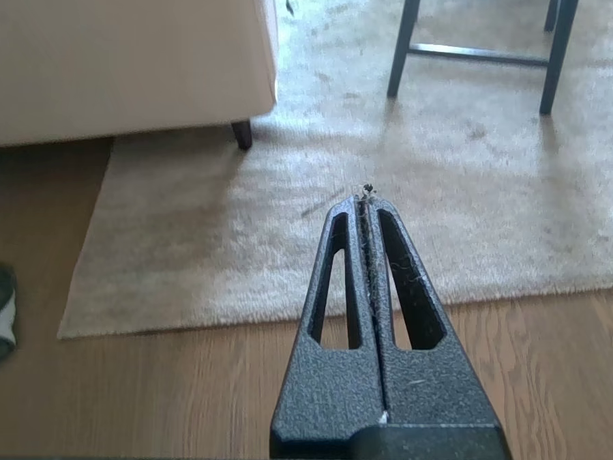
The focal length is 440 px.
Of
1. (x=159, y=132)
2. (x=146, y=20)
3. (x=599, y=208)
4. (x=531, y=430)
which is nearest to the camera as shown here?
(x=531, y=430)

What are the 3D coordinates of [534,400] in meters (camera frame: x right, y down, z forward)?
(0.354, 0.265, 0.663)

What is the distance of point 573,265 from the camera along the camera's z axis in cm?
78.3

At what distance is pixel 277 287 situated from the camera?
2.714 feet

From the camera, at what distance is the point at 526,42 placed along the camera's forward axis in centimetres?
116.8

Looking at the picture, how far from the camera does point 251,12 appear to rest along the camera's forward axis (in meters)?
0.731

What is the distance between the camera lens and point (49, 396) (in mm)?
769

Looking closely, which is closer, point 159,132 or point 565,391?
point 565,391

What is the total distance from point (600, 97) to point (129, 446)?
122.7cm

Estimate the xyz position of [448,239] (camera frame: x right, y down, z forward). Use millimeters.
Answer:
(276, 20, 843)

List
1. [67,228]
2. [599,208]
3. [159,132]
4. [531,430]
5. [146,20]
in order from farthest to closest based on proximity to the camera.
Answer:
[159,132], [67,228], [599,208], [146,20], [531,430]

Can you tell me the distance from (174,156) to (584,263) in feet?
2.948

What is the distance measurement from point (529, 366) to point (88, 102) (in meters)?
0.916

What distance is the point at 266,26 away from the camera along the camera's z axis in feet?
2.576

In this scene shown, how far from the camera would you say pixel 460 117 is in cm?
103.1

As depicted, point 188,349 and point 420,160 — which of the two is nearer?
point 188,349

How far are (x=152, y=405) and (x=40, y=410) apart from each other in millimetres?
194

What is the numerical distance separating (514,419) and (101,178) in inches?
38.38

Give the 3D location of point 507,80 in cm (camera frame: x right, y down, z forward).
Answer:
(51.1, -37.8, 109.0)

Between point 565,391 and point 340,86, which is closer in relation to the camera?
point 565,391

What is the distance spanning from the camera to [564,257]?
31.26 inches

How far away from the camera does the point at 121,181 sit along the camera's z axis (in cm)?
102.4

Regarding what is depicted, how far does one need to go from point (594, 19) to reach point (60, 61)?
134.8cm
